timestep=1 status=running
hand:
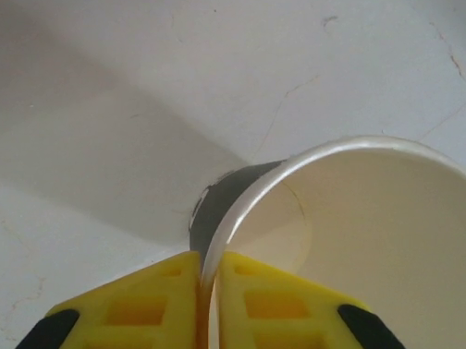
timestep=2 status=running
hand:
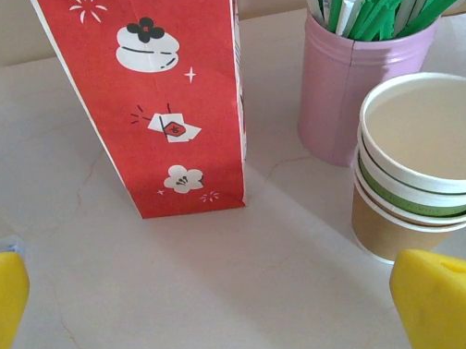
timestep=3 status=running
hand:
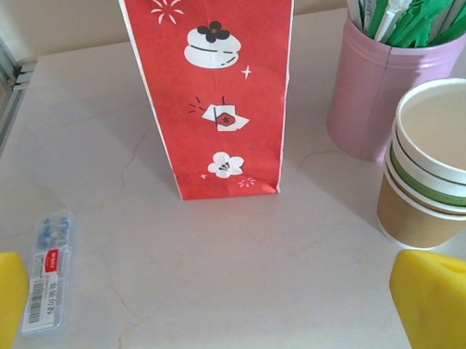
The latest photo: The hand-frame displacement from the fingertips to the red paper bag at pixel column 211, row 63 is 0.4 centimetres right, 0.4 centimetres up and 19.5 centimetres forward.
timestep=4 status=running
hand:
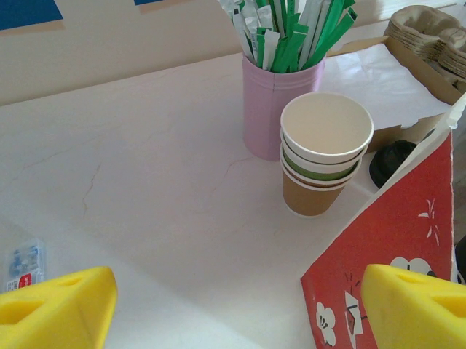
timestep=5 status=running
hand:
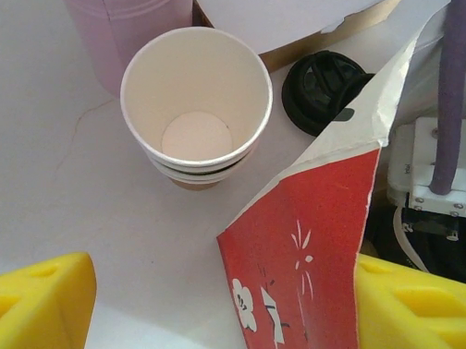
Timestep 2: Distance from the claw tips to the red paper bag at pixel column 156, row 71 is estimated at 16.6 centimetres.
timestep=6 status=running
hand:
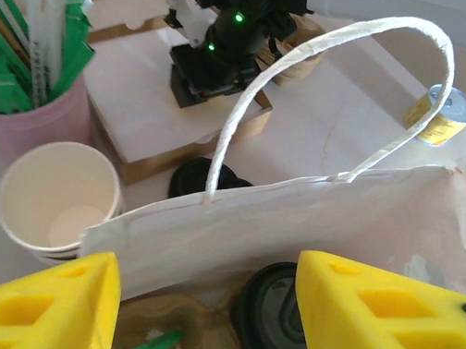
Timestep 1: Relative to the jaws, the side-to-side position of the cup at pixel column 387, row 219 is 6.2 centimetres right.
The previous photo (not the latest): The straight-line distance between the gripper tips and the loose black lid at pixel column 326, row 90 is 29.1 centimetres.
